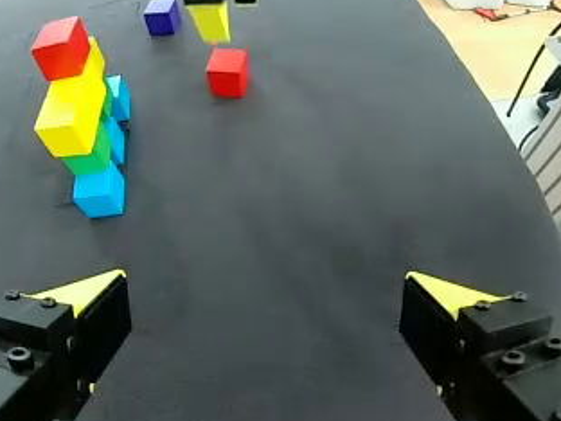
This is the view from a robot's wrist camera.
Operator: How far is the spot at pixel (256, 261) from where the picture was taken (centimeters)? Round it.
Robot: 26
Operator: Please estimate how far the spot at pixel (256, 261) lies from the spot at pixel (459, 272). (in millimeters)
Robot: 144
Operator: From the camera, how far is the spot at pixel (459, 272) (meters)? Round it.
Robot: 0.25
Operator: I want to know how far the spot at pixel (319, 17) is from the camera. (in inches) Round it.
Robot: 15
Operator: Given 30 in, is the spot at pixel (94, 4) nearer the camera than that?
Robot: Yes.
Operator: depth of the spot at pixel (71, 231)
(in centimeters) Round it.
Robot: 27
